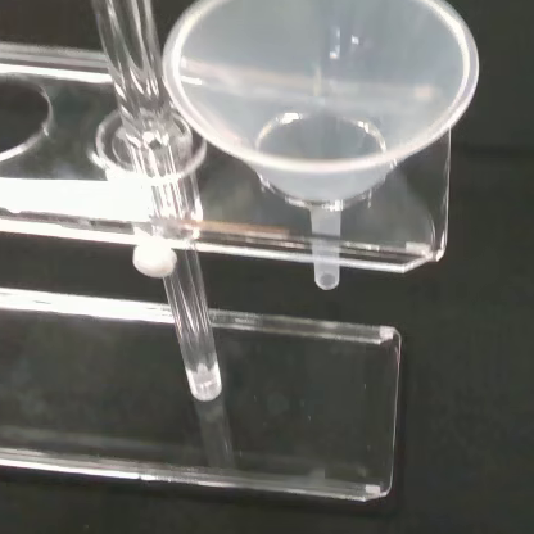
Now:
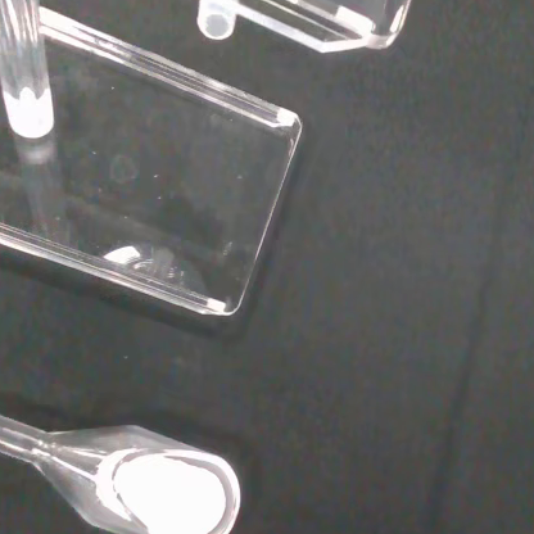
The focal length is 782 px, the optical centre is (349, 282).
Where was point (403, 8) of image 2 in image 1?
[444, 231]
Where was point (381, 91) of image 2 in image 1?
[454, 292]
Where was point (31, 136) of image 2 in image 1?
[208, 399]
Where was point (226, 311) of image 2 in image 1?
[382, 492]
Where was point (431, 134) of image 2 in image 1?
[504, 313]
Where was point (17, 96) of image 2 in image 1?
[196, 371]
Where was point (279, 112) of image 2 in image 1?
[380, 330]
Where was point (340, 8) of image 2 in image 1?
[407, 243]
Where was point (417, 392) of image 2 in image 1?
out of view
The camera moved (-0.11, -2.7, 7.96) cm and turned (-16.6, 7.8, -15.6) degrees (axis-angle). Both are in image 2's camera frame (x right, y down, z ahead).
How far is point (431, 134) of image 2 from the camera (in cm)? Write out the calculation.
Match in image 1: (504, 313)
Lens distortion: small
Corrected for the turn = (504, 313) rotated by (16.6, -7.8, 15.6) degrees = (416, 113)
Parallax in y = 113 − 134 = -21 px
Pixels from centre = 113 − 282 = -169 px
Depth = (focal length × move down − pixels from centre × move ahead) / parallax = (782 × (-2.7) − (-169) × 7.96) / (-21) = (-2111.4 − (-1345.24)) / (-21) = -766.16 / (-21) = 36.5 cm
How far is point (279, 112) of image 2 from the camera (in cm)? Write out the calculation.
Match in image 1: (380, 330)
Lens distortion: small
Corrected for the turn = (380, 330) rotated by (16.6, -7.8, 15.6) degrees = (290, 94)
Parallax in y = 94 − 112 = -18 px
Pixels from centre = 94 − 282 = -188 px
Depth = (focal length × move down − pixels from centre × move ahead) / parallax = (782 × (-2.7) − (-188) × 7.96) / (-18) = (-2111.4 − (-1496.48)) / (-18) = -614.92 / (-18) = 34.2 cm
